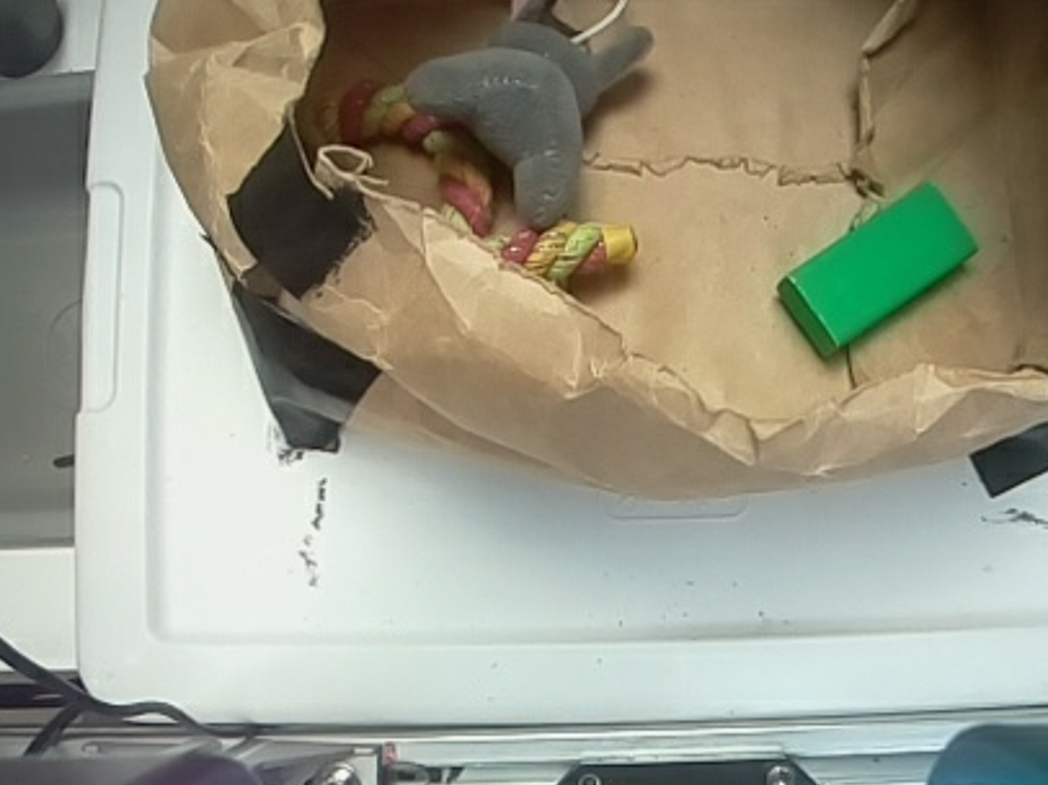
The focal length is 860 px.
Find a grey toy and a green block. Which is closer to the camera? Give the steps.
Grey toy: at (525, 91), depth ≈ 24.5 cm
Green block: at (909, 246), depth ≈ 27.0 cm
Depths: 24.5 < 27.0
Answer: grey toy
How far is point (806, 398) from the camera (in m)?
0.28
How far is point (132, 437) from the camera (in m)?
0.28
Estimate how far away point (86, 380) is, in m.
0.29
